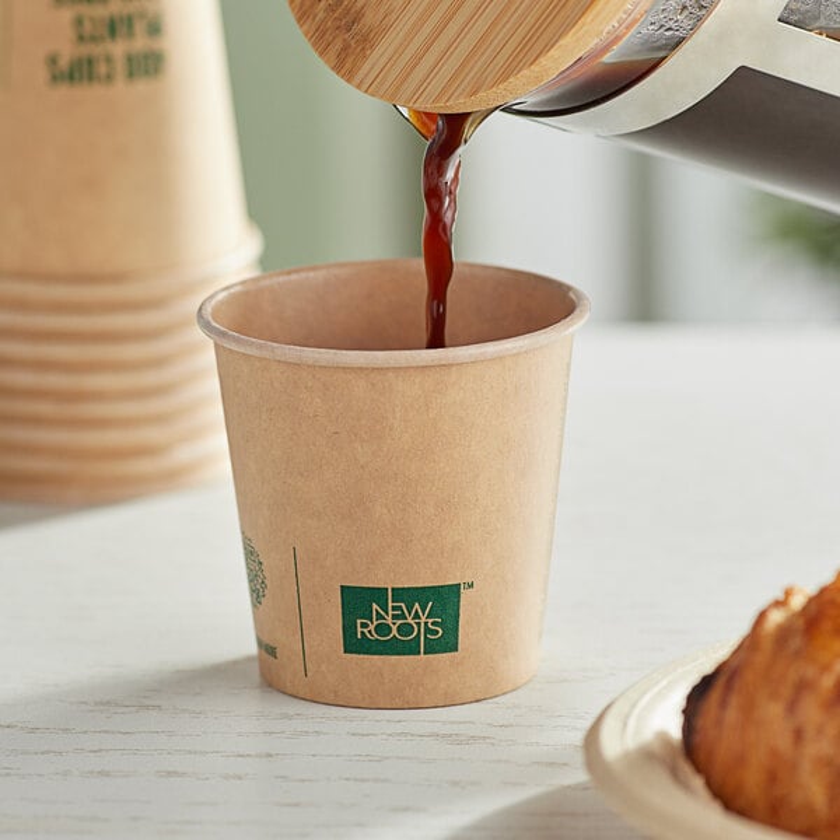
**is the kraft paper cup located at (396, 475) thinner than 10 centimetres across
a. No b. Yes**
b

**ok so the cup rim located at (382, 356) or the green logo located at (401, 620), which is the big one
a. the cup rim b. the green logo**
a

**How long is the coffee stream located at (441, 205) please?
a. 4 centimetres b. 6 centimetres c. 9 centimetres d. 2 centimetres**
a

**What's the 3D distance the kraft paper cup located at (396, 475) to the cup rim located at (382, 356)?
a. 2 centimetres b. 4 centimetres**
a

